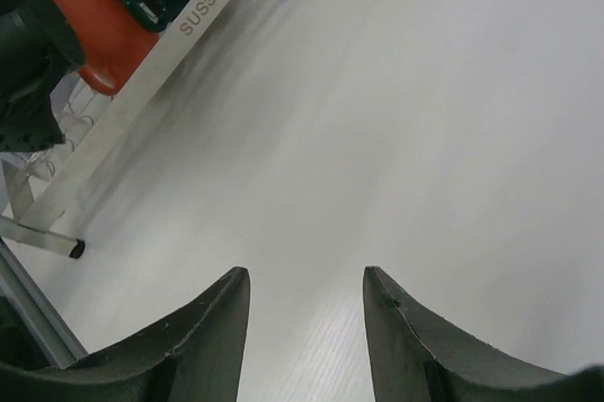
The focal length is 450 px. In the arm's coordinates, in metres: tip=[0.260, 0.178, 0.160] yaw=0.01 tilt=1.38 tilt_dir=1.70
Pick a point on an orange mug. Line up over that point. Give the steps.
Orange mug: pixel (115, 42)
Spot straight below the gripper: (438, 346)
Gap right in the picture ≈ -0.252 m
Gap up in the picture ≈ 0.299 m
Picture right, in the arm's axes = (cos(yaw), sin(yaw)) = (cos(0.01), sin(0.01)) = (1.000, 0.010)
Picture up, in the arm's axes = (-sin(yaw), cos(yaw)) = (-0.010, 1.000)
Move = gap right * picture right + gap up * picture up = -0.252 * (1.000, 0.010) + 0.299 * (-0.010, 1.000) = (-0.255, 0.296) m
New position = tip + move = (0.260, 0.178) + (-0.255, 0.296) = (0.005, 0.474) m
Distance to move = sqrt((-0.255)^2 + 0.296^2) = 0.391 m
Lined up to begin with (within 0.02 m)? 0.391 >= 0.02, so no
